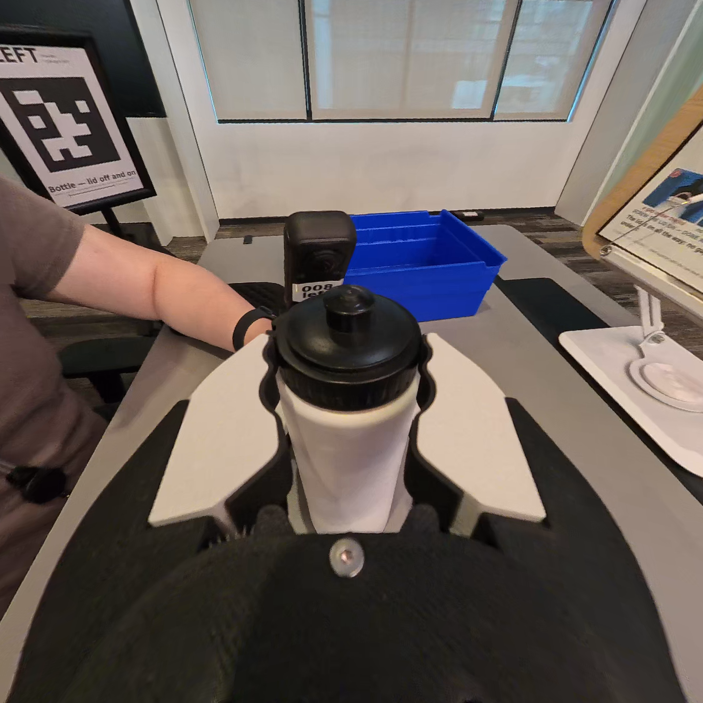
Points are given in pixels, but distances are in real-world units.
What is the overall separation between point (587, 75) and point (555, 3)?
0.575m

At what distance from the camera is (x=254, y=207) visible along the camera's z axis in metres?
2.689

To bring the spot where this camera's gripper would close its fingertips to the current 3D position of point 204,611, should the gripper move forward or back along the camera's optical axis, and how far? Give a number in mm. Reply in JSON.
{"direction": "back", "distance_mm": 101}

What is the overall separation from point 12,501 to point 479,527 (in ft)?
1.427

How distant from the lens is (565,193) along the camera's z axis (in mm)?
2923

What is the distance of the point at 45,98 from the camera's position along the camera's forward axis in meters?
0.594

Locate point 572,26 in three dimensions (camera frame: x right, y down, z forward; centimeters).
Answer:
(165.7, -244.3, 221.5)

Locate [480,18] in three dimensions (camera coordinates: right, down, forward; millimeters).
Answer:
(937, -2410, 2134)

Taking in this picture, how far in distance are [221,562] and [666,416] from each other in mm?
478

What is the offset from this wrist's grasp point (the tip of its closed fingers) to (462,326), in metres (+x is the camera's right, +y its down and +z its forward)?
(0.176, -0.034, 0.318)

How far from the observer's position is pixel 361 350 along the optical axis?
11.6 centimetres

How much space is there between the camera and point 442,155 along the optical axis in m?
2.616

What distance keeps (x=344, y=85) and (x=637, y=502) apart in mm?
2978

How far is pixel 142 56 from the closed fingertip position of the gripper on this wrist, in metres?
1.447

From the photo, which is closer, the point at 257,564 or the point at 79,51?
the point at 257,564

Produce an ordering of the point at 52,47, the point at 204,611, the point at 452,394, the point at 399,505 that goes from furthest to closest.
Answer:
the point at 52,47, the point at 399,505, the point at 452,394, the point at 204,611

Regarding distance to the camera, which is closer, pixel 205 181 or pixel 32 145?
pixel 32 145

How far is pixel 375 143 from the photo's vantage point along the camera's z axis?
8.193ft

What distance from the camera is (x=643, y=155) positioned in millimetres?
337

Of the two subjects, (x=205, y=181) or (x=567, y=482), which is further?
(x=205, y=181)

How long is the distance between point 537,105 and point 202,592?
3638mm

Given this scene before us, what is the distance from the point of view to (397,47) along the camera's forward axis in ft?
7.149

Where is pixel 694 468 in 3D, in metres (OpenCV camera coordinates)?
(0.337, 0.116, 0.290)

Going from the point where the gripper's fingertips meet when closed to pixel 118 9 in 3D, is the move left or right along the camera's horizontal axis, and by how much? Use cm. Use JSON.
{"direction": "left", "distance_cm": 70.9}

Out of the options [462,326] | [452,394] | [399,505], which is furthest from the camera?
[462,326]

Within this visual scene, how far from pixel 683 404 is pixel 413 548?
47.3 centimetres

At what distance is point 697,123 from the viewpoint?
0.972 ft
